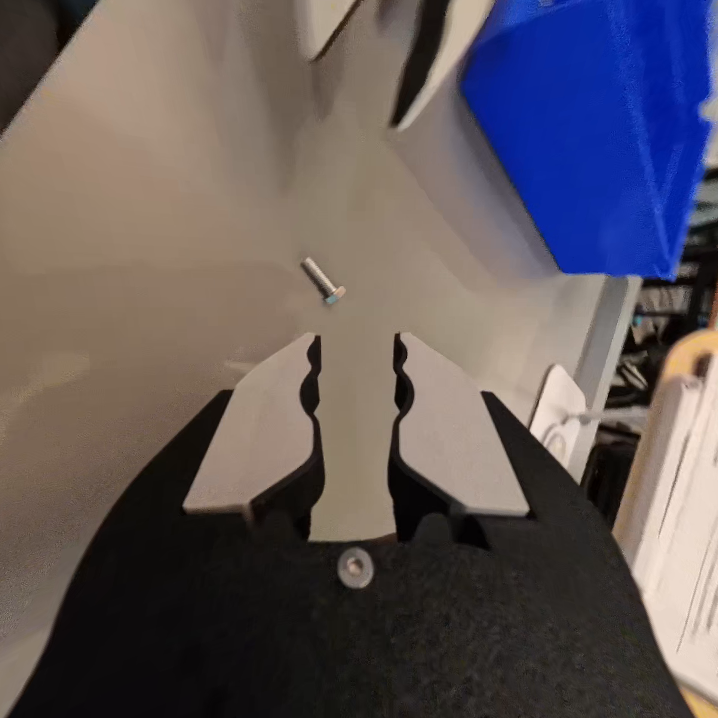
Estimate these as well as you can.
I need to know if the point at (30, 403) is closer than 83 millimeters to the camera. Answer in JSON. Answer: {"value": false}
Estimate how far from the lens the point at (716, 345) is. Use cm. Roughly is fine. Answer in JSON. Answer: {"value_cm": 30}
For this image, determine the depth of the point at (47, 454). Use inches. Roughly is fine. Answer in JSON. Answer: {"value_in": 5}
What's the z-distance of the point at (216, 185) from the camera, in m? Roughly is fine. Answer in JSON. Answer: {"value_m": 0.15}
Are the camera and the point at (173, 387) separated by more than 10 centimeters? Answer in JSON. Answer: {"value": true}
